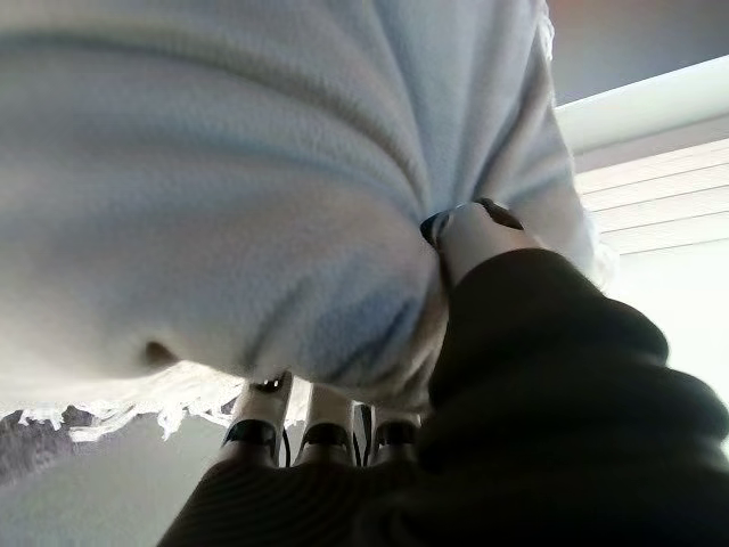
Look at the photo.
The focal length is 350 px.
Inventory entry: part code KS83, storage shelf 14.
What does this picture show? A close view from a robot's wrist of a dark-sleeved robotic hand with pale fingers gripping a soft, whitish fabric with a fringed edge.
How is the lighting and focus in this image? Bright backlight with a dark foreground, slightly blurry
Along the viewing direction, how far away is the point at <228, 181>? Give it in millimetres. Around 68 mm
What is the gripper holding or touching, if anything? A pale, soft fringed fabric
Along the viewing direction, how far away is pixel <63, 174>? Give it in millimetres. Around 63 mm
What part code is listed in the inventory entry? KS83
